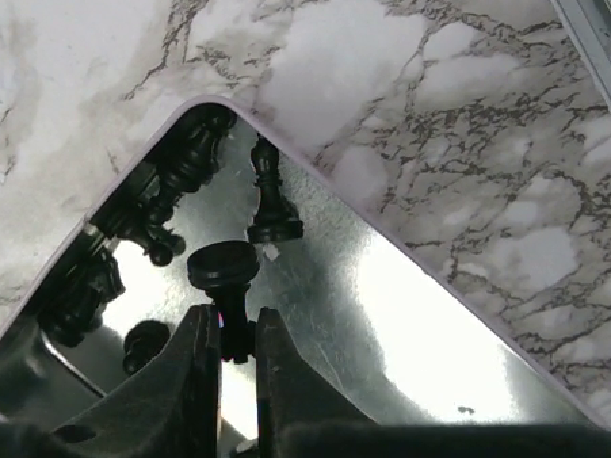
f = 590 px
**In this picture, how far from the camera is the point at column 485, row 115?
1) 2 inches 2) 4 inches 3) 8 inches 4) 14 inches**
3) 8 inches

**If you measured straight from the point at column 409, row 64 to the point at column 170, row 41 with a ruler, what would you get?
1) 5 inches 2) 3 inches**
2) 3 inches

**What is the depth value of the point at column 363, row 386?
1) 16 inches 2) 31 inches 3) 61 inches 4) 8 inches**
4) 8 inches

**Depth of the point at column 142, row 199 from the viewer?
1) 25 inches 2) 8 inches 3) 14 inches**
2) 8 inches

